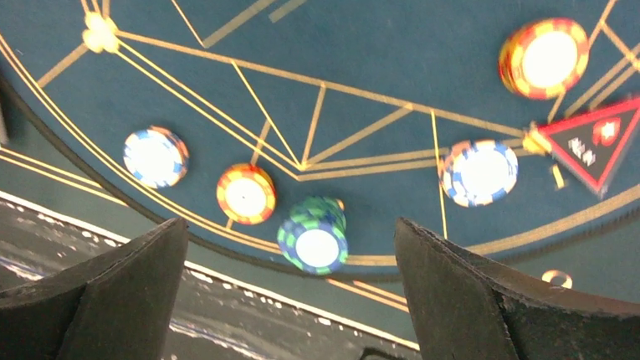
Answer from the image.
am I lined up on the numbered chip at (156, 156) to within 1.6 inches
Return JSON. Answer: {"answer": false}
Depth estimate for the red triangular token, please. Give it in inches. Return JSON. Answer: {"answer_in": 8.8}
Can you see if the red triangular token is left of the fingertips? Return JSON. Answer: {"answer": false}
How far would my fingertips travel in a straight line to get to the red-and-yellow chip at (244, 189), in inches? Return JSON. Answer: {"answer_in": 4.3}
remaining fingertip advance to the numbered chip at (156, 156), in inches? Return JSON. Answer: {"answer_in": 3.9}
